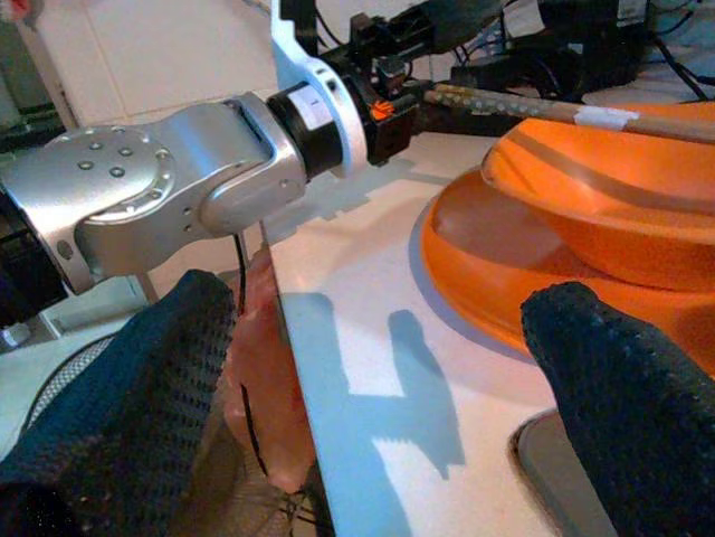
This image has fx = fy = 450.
- Which is closer: point (295, 323), point (221, 197)?
- Point (221, 197)
- I'd like to know the distance between point (658, 190) and point (483, 346).
- 0.155 m
- How far back from the lens is point (658, 190)?
- 0.264 m
